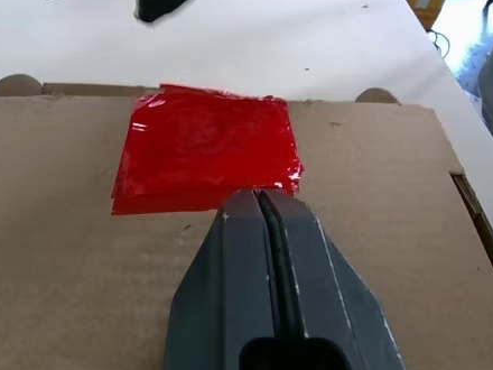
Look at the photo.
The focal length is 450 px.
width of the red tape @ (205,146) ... 4.6 centimeters
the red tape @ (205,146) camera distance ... 12.0 centimeters
